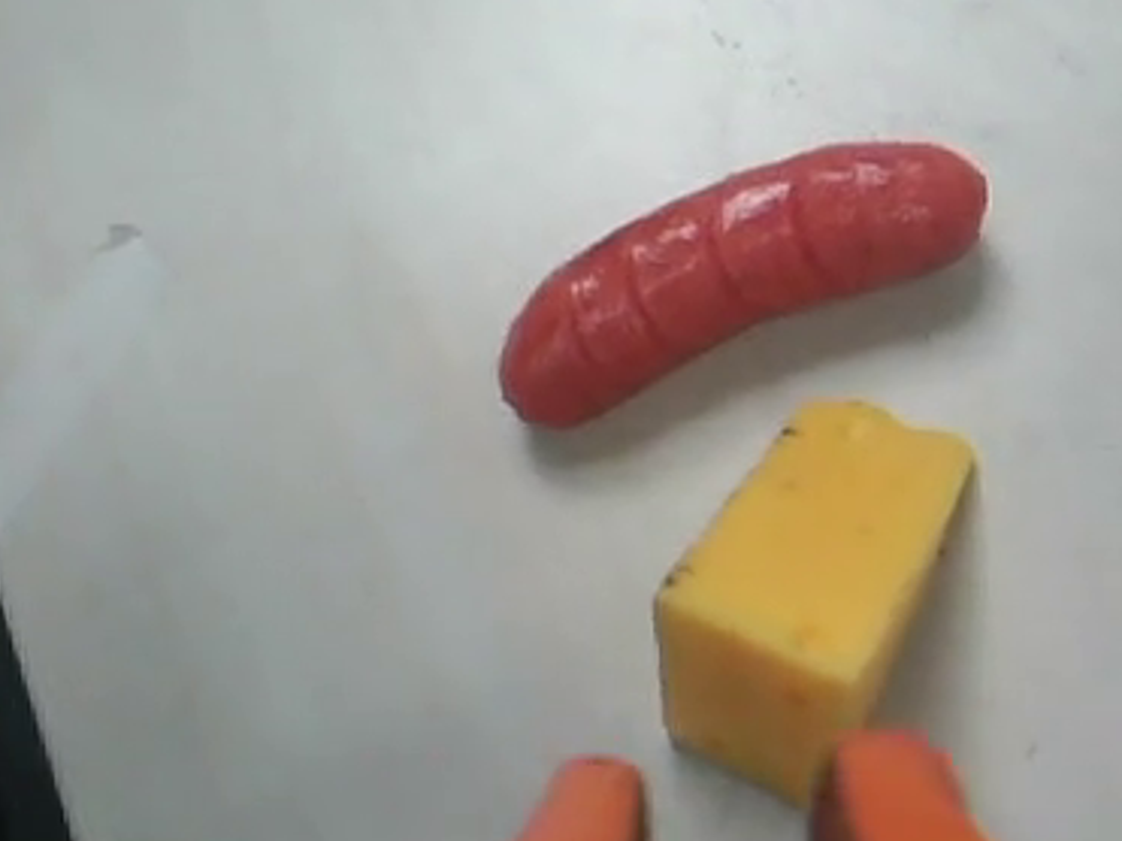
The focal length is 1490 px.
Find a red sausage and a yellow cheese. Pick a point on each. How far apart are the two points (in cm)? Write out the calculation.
Red sausage: at (742, 276), depth ≈ 27.5 cm
Yellow cheese: at (815, 594), depth ≈ 23.2 cm
Difference across the image ≈ 5.6 cm
Depth difference = 27.5 − 23.2 = 4.3 cm
Distance = √(difference across the image² + depth difference²) = √(5.6² + 4.3²) = 7.1 cm
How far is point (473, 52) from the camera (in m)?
0.324
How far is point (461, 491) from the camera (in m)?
0.293
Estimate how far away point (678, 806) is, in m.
0.268
